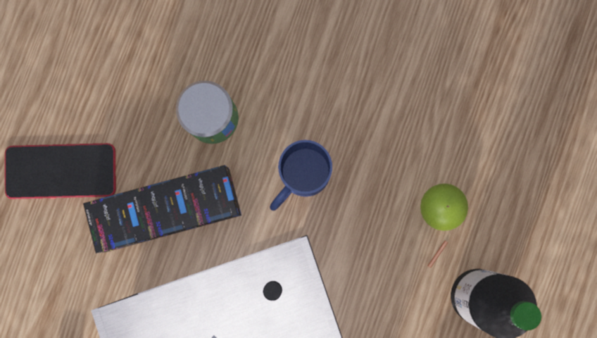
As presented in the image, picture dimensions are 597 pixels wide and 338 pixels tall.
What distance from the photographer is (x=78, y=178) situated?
1.313 metres

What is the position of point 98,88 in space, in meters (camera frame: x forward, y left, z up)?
(1.329, 0.285, 0.115)

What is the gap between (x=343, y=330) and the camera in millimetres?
1303

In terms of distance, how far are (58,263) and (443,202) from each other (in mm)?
542

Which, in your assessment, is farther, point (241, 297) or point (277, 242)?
point (277, 242)

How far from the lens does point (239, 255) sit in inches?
51.62

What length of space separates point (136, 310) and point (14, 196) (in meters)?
0.355

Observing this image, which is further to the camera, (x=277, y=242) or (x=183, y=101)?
(x=277, y=242)

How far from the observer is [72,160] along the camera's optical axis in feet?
4.313

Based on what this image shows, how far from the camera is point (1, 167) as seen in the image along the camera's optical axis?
4.343 feet

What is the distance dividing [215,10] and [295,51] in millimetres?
128

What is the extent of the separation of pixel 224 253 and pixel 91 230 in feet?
0.616

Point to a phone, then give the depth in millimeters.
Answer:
[60,171], 1314 millimeters

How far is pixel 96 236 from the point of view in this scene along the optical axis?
4.089ft

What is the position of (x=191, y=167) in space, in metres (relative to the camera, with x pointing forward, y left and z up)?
(1.320, 0.152, 0.002)

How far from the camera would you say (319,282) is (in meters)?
1.058

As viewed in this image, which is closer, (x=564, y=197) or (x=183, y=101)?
(x=183, y=101)

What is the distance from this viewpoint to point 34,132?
132.6 cm
